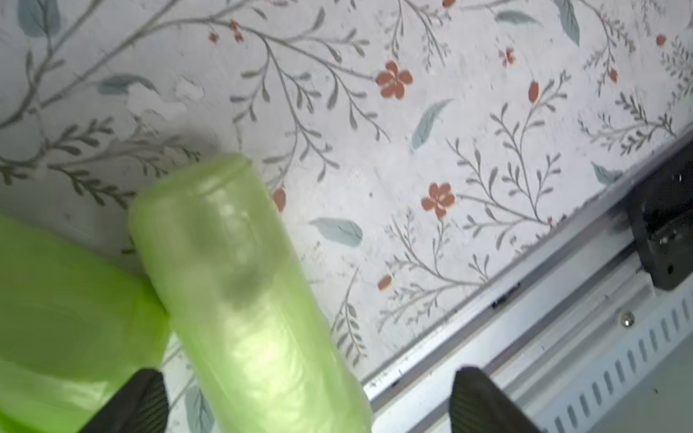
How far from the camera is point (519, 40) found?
0.22 meters

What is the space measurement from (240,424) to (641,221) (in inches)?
10.21

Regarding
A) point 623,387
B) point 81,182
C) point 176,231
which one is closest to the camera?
point 176,231

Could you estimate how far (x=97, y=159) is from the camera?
15.6cm

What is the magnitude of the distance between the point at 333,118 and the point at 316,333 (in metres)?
0.09

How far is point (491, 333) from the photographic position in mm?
254

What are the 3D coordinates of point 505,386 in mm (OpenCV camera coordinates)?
(92, 91, 264)

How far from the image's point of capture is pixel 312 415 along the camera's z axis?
161 millimetres

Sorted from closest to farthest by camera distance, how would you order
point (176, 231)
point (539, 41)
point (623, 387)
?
point (176, 231), point (539, 41), point (623, 387)

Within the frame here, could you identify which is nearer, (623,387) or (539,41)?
(539,41)

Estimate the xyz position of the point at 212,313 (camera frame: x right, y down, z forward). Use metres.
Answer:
(-0.045, 0.029, 0.139)

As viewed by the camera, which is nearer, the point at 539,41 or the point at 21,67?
the point at 21,67

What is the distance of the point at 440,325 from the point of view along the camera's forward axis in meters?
0.24

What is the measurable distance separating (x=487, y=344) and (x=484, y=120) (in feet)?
0.40

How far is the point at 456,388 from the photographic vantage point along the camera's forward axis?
0.10m

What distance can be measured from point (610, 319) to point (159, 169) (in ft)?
0.94

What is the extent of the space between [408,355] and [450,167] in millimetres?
97

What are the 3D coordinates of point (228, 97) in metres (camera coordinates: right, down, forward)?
(-0.052, -0.049, 0.170)

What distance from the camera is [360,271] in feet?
0.70

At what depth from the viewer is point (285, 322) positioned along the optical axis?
0.492ft

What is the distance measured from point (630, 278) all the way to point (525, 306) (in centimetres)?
8.5

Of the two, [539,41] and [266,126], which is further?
[539,41]

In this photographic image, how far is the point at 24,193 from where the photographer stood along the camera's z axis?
0.491 ft
